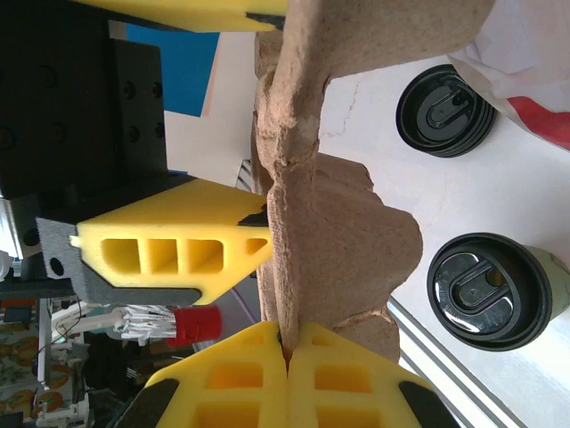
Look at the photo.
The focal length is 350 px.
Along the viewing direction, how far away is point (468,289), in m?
About 0.265 m
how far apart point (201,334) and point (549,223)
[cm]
About 76.5 cm
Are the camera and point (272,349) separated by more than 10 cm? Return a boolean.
False
